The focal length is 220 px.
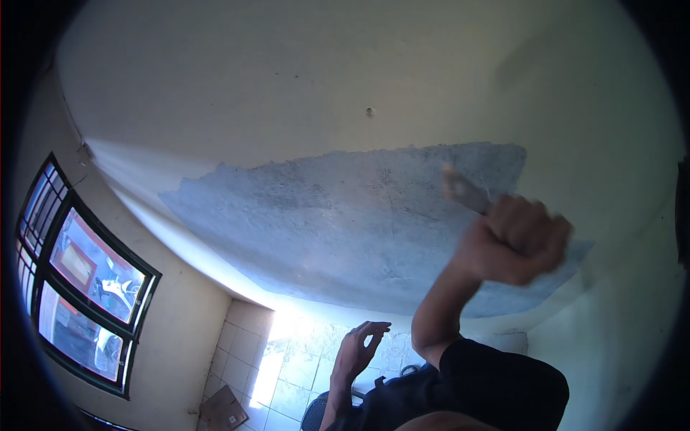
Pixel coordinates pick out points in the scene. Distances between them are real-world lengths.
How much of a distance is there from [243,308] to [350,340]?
1960 mm

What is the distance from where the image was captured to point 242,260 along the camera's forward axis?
890 mm

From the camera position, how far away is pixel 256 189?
44.5 cm

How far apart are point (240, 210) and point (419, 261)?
48.0 centimetres

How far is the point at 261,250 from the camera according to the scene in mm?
711

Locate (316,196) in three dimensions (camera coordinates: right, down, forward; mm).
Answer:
(-70, -33, 422)

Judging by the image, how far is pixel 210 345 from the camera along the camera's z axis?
1.523m

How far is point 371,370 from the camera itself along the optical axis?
1.302 m

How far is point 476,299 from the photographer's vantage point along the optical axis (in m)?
0.706

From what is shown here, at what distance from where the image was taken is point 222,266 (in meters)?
1.063

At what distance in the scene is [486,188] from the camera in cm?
31.0

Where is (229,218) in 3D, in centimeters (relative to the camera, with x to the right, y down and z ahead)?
(-36.3, 1.4, 58.6)

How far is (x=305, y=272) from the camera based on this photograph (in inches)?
30.86

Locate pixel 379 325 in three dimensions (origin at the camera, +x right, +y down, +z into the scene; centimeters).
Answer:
(6.0, 24.7, 44.1)

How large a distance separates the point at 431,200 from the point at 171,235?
4.709 feet
